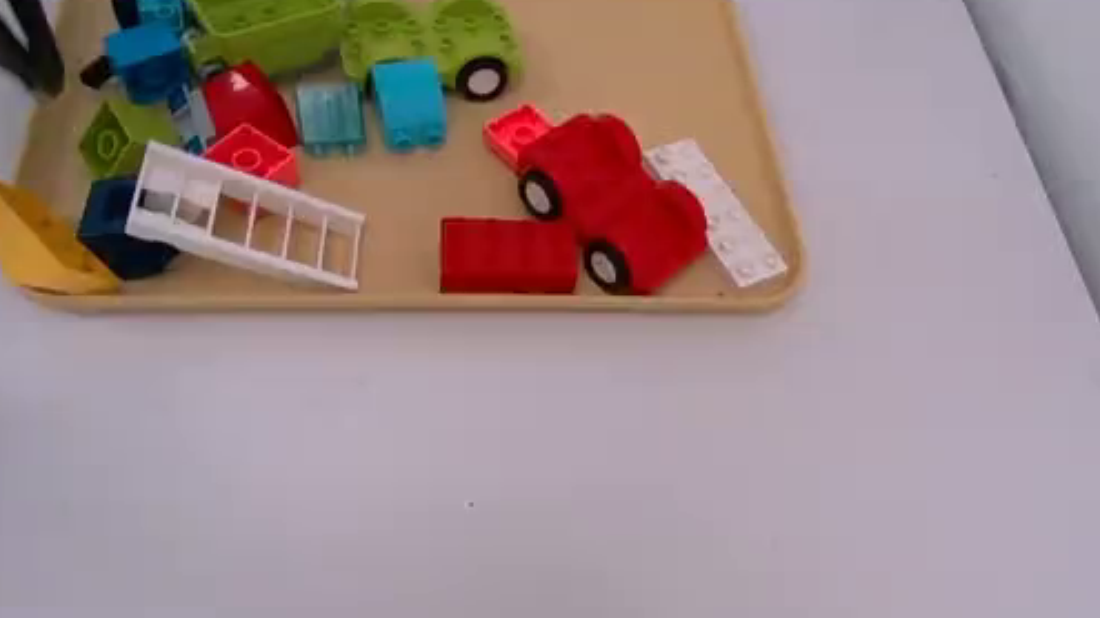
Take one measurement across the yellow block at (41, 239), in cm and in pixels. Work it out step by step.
True span ≈ 3.4 cm
Opposite edges: (6, 275), (61, 220)
Span in pixels = sqrt((61 - 6)^2 + (275 - 220)^2) = 78 px
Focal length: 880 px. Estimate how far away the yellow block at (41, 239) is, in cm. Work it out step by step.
Depth = focal length * true span / span in pixels = 880 * 3.4 / 78 = 38.4 cm
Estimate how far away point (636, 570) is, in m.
0.365
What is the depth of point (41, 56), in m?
0.300
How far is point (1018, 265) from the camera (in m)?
0.490
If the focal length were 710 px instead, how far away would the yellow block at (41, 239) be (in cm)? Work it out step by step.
Depth = focal length * true span / span in pixels = 710 * 3.4 / 78 = 30.9 cm
